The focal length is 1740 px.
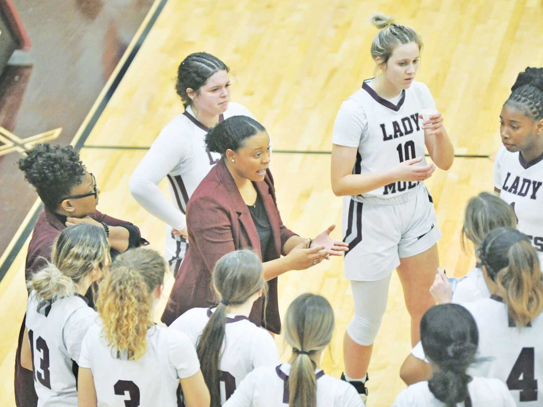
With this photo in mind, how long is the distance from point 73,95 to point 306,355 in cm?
849

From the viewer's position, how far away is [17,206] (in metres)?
11.3

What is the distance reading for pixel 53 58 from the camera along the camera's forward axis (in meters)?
13.7

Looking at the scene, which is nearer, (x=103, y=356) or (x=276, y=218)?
(x=103, y=356)

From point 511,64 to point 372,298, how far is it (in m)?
5.34

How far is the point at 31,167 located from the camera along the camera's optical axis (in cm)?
631

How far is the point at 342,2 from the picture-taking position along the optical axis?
47.2 ft

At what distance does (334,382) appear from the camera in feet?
15.9

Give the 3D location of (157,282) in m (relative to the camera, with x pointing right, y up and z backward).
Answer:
(-0.35, -0.24, -5.29)

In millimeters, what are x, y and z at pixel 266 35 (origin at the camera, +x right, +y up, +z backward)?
(-43, 1341, -13860)

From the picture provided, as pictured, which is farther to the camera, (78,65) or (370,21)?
(78,65)

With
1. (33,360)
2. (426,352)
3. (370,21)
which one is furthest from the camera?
(370,21)

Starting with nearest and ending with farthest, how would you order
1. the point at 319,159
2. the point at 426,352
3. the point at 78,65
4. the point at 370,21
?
the point at 426,352
the point at 370,21
the point at 319,159
the point at 78,65

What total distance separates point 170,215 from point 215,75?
70cm

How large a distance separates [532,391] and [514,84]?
8.11 feet

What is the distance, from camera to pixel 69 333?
5546 millimetres

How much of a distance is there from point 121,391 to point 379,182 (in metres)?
2.04

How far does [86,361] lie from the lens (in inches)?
205

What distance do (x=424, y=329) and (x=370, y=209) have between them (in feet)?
8.79

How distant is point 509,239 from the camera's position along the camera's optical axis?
495 centimetres

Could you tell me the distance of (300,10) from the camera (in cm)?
1430

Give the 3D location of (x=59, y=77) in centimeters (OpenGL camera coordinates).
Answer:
(-163, 97, -1336)
